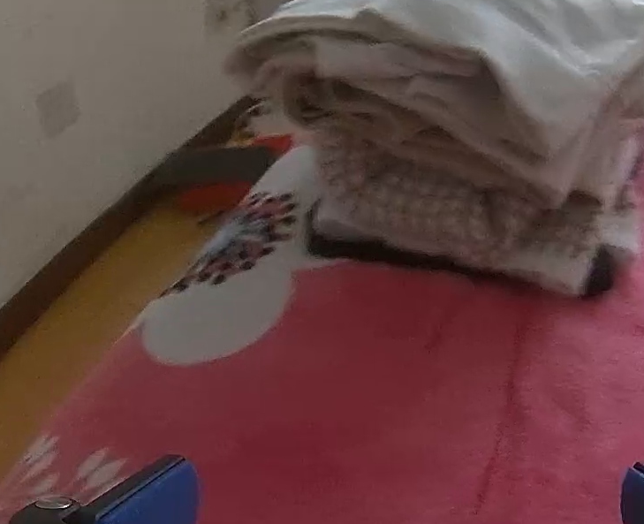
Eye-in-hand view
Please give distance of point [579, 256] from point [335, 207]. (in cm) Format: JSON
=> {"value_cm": 16.2}
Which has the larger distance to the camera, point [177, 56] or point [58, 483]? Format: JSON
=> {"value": "point [177, 56]"}
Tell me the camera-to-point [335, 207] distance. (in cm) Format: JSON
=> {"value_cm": 43.3}
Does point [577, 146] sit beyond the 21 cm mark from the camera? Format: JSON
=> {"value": true}
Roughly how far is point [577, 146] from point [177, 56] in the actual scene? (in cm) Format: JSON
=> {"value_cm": 121.3}
